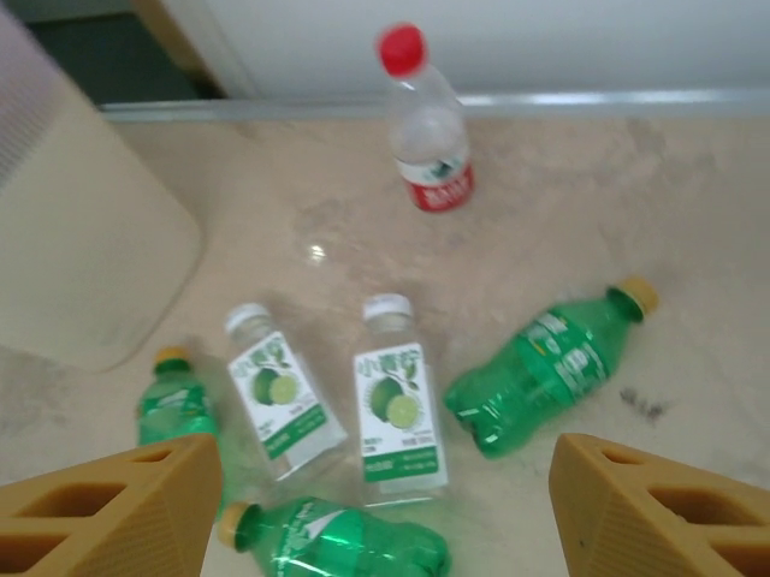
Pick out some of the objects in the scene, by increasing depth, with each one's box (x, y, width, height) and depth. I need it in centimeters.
green plastic bottle: [218, 498, 232, 79]; 29.6 cm
green plastic bottle: [444, 276, 214, 182]; 29.9 cm
clear bottle red cap: [378, 23, 49, 54]; 30.7 cm
clear bottle white cap: [363, 293, 50, 28]; 37.9 cm
green plastic bottle: [137, 347, 82, 99]; 38.0 cm
clear bottle white cap: [225, 303, 46, 31]; 41.5 cm

